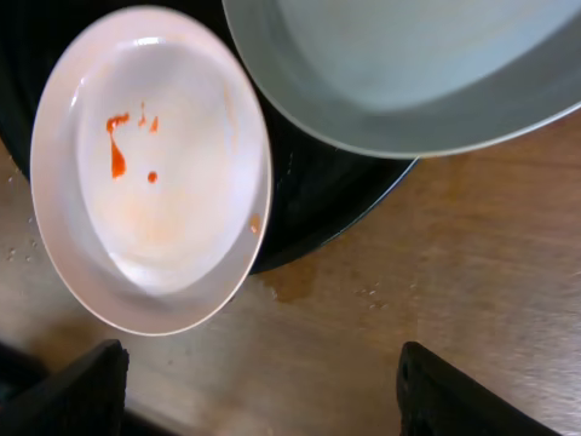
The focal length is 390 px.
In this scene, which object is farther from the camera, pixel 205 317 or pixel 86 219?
pixel 86 219

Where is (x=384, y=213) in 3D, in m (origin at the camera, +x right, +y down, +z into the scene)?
(0.047, -0.002, 0.202)

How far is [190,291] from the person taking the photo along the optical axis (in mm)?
234

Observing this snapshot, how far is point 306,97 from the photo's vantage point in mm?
181

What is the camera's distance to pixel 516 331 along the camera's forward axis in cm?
19.1

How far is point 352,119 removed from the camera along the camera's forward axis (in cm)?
17.3

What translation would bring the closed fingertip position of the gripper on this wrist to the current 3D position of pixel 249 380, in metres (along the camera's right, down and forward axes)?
(-0.020, 0.077, 0.173)

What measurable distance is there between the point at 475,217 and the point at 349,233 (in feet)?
0.197

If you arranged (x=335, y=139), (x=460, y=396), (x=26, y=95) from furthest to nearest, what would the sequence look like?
(x=26, y=95)
(x=335, y=139)
(x=460, y=396)

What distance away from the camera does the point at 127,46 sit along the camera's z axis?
22.5 cm

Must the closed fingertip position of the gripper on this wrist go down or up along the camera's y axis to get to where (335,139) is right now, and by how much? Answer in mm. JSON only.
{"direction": "up", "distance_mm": 67}

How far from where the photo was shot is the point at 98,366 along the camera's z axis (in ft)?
0.254

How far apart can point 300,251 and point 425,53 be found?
4.11 inches

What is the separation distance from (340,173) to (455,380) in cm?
13.9

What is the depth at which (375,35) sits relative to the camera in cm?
16.8

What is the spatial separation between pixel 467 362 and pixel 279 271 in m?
0.109

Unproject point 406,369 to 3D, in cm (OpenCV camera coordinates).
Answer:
(2.6, 3.5, 9.1)

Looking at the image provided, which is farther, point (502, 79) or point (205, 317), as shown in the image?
point (205, 317)

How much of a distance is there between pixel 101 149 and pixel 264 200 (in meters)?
0.131

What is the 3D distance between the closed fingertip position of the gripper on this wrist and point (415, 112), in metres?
0.119

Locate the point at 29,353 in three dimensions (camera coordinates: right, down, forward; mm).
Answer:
(-274, 142, 389)

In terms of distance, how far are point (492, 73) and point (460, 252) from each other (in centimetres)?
8.3

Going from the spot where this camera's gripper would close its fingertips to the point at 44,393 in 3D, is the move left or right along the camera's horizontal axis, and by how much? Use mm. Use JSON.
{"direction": "left", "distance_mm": 34}

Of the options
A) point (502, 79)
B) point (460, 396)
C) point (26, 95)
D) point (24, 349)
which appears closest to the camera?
point (460, 396)

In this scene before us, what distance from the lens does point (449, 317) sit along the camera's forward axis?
20.2cm

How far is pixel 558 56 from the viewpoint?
0.129 m

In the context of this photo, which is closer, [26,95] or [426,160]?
[426,160]
